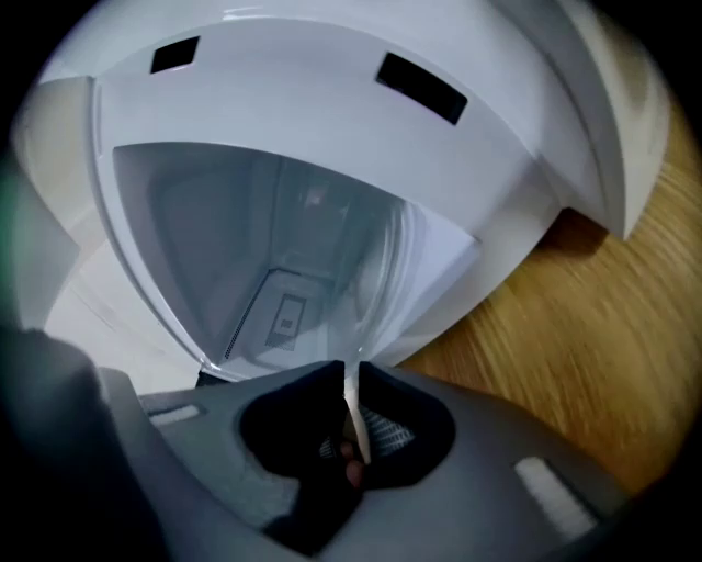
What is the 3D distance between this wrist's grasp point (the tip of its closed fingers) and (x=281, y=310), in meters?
0.262

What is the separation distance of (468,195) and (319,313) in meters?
0.339

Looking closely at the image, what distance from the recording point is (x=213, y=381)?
18.1cm

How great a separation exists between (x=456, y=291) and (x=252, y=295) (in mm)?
350

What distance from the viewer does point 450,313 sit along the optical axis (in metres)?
0.086

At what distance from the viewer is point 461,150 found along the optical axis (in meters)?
0.035

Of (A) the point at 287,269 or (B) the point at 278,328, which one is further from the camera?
(A) the point at 287,269

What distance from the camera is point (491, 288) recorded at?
72 mm

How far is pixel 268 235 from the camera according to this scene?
0.321 metres

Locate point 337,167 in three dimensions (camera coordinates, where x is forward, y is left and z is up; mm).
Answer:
(41, 4, 31)

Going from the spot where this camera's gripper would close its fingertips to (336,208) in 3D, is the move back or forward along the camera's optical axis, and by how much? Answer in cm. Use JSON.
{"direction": "forward", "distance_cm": 20.0}

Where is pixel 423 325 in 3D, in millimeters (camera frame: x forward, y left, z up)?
(95, -44, -28)

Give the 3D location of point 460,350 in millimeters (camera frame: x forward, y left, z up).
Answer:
(100, -77, -51)

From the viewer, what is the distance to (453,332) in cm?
11.1

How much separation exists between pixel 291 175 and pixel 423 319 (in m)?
0.309

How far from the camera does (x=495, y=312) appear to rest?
0.276 feet

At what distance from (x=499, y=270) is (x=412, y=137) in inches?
2.79

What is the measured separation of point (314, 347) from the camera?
11.41 inches

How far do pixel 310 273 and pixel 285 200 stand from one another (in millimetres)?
184

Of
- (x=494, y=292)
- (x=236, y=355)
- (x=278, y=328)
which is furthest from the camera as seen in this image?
(x=278, y=328)

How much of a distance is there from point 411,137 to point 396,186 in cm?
1.4

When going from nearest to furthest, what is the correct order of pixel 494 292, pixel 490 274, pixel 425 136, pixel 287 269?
pixel 425 136
pixel 490 274
pixel 494 292
pixel 287 269

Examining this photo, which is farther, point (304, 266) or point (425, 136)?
point (304, 266)

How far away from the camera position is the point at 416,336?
0.104m

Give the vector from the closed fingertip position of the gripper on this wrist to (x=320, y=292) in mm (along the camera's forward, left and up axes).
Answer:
(285, 67, 22)

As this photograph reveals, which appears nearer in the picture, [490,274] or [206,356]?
[490,274]

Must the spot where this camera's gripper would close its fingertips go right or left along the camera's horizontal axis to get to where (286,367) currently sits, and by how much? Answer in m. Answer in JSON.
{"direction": "left", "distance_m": 0.100}
